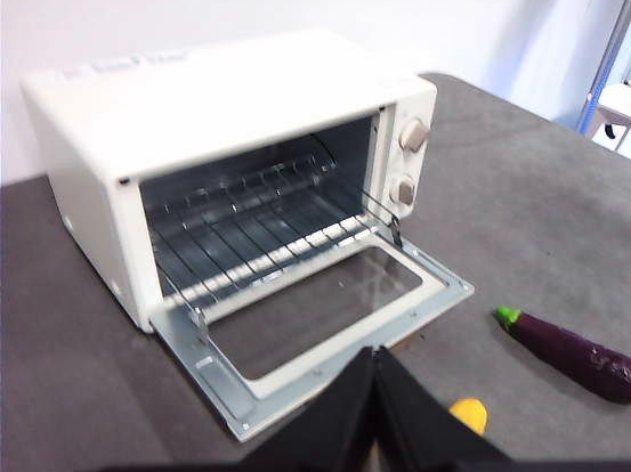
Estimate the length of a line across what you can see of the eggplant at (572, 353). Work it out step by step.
Actual size ≈ 4.0 cm
Edge pixels: (563, 371), (581, 337)
Size in pixels = √((581 - 563)² + (371 - 337)²) = 38 px
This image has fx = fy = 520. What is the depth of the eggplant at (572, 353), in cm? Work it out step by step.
Distance = focal length × actual size / size in pixels = 520 × 4.0 / 38 = 54.7 cm
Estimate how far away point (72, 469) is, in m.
0.418
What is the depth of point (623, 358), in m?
0.518
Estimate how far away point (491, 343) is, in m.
0.570
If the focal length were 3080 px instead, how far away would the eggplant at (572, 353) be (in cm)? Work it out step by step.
Distance = focal length × actual size / size in pixels = 3080 × 4.0 / 38 = 324.2 cm
